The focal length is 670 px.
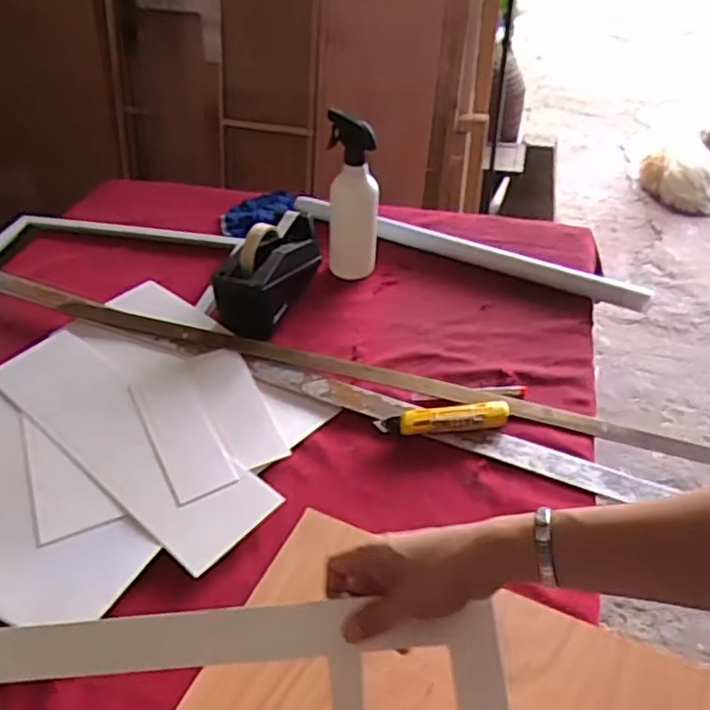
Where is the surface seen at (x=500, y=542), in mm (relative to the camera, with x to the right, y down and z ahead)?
(96, 123, 440)

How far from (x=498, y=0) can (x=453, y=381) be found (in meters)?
1.817

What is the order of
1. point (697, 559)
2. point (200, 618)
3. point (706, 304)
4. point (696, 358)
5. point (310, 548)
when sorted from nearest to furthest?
point (697, 559)
point (200, 618)
point (310, 548)
point (696, 358)
point (706, 304)

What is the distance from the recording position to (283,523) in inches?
26.98

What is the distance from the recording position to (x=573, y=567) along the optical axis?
0.437 meters

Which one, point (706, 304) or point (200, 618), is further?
point (706, 304)

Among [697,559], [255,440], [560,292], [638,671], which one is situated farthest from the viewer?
[560,292]

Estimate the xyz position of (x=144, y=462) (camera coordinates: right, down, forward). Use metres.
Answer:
(-0.229, 0.117, 0.727)

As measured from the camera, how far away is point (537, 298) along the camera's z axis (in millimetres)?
986

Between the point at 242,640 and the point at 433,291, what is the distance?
615 millimetres

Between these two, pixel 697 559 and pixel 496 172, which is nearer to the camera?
pixel 697 559

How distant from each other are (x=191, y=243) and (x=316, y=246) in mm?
235

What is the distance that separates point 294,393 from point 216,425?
0.105 metres

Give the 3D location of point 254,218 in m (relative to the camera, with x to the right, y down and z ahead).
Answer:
(-0.170, -0.230, 1.128)

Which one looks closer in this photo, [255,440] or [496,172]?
[255,440]

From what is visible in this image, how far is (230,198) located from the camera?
1.196 meters

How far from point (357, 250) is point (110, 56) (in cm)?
127.3

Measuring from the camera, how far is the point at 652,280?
91.22 inches

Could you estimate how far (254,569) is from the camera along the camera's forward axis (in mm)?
657

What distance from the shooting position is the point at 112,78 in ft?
6.233

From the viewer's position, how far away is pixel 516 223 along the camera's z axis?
1.110 m

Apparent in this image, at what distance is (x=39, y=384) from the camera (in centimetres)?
82.4

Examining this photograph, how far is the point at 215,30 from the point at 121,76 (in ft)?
0.972
